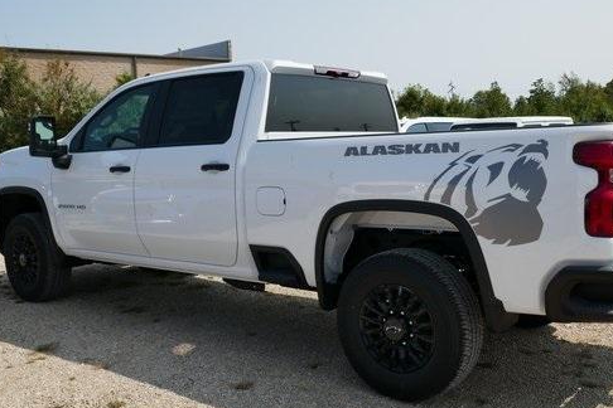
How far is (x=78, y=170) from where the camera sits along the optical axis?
575 centimetres

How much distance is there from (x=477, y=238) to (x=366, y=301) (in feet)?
2.55

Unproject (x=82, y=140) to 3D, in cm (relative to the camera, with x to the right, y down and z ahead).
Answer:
(-186, -53, 583)

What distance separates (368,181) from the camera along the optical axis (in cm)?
383

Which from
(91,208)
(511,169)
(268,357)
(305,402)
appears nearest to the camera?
(511,169)

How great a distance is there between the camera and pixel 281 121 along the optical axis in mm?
4764

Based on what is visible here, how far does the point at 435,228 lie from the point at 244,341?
1.92 m

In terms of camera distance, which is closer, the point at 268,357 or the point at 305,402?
the point at 305,402

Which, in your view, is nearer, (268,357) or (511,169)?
(511,169)

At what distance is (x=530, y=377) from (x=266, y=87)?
2.53 m

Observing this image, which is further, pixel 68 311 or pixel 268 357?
pixel 68 311

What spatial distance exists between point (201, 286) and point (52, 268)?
1424 mm

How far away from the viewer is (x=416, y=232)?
160 inches

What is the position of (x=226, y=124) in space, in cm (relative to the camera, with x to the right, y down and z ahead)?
(-55, -55, 475)

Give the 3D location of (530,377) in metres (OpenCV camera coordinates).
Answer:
(1.39, 1.08, 4.23)

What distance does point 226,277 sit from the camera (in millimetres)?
4834

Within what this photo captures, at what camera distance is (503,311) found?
140 inches

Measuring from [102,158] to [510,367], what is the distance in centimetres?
345

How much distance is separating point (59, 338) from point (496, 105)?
22977 millimetres

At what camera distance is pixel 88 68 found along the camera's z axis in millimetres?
32531

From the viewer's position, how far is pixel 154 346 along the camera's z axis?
5.03m

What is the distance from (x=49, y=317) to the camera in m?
5.89

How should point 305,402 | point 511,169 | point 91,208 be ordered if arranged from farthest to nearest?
point 91,208, point 305,402, point 511,169
